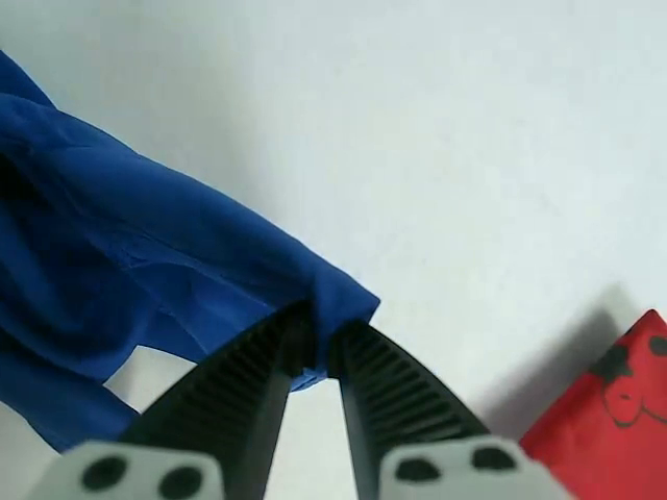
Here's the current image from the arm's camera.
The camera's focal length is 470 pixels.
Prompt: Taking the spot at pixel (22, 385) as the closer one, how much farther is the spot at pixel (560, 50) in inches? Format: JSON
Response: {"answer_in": 2.3}

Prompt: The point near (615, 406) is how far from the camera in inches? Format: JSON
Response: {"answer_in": 9.2}

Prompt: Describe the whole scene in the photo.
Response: A gripper with two black fingers is pinching the edge of a blue cloth, which spreads out toward the left side. The surface below is plain and white. A red item with dark markings lies in the lower right corner.

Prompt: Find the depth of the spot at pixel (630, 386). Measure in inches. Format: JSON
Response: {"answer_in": 9.3}

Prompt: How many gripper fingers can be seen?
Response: There are two gripper fingers in view.

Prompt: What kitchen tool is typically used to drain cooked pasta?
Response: A colander

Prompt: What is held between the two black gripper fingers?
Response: A piece of blue fabric

